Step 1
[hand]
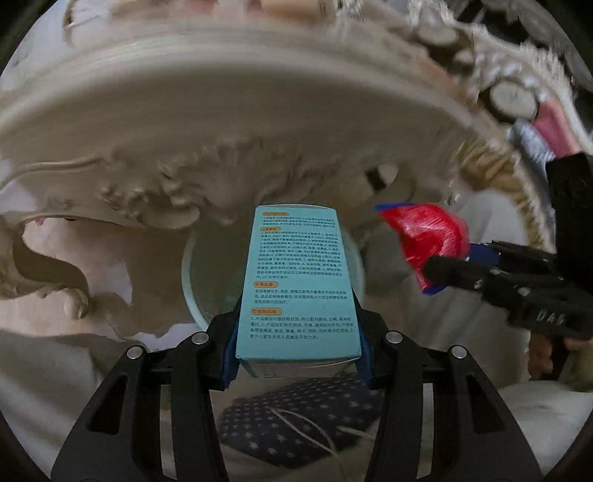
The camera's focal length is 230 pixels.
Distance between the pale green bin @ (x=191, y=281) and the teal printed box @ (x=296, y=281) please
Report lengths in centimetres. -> Roughly 20.3 cm in a straight line.
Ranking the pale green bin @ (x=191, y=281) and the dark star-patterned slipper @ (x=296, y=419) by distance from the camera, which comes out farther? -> the pale green bin
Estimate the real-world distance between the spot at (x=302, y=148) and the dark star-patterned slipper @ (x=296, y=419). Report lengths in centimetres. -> They're about 27.1 cm apart.
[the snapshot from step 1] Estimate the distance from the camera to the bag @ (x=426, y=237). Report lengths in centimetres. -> Its depth is about 13.4 cm.
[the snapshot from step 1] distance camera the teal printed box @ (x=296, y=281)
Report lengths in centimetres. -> It's roughly 9.5 cm from the lens.
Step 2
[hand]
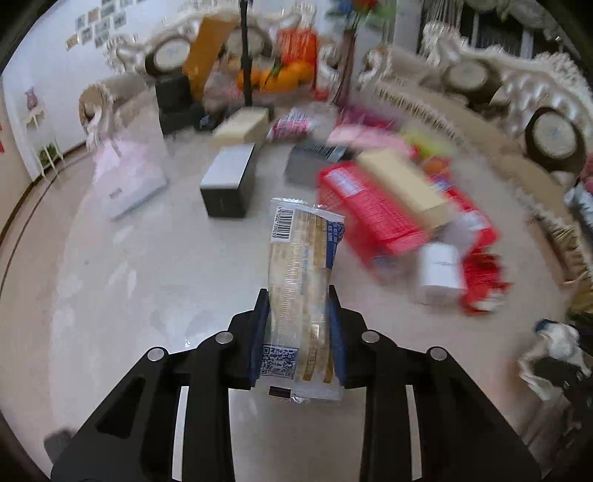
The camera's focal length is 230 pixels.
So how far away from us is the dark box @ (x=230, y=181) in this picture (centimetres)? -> Somewhere near 18.9 cm.
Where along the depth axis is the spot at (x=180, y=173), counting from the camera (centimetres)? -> It's about 27.6 cm away.
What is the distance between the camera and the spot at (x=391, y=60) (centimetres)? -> It's roughly 92.9 cm from the lens.
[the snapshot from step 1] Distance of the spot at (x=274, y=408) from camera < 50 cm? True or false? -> true
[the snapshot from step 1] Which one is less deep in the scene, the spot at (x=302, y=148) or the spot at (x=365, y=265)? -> The closer one is the spot at (x=302, y=148).
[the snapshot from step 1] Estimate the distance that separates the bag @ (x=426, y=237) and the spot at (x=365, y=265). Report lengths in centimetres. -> 41.4 cm or so.
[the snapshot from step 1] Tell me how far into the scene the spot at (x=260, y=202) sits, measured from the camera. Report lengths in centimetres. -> About 24.1 cm from the camera.
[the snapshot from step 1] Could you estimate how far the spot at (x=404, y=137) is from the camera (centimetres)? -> Estimated at 25.2 cm.
